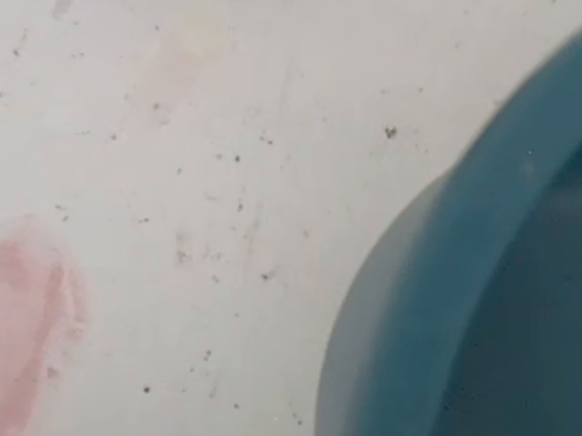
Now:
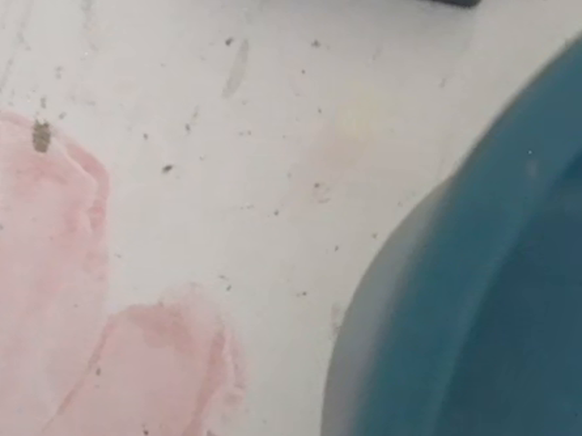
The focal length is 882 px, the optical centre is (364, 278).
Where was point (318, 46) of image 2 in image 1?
out of view
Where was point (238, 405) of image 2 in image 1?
[79, 339]
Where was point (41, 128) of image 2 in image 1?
out of view
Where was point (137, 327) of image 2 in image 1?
out of view
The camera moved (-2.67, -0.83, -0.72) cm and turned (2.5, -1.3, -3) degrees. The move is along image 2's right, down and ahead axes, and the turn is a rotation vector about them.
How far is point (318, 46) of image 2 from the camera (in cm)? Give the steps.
In image 1: out of view, so can't triangulate
Depth ≈ 19.5 cm
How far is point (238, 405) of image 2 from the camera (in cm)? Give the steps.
In image 1: (79, 339)
Lens distortion: small, but non-square pixels can throw off triangulation
Depth ≈ 17.9 cm
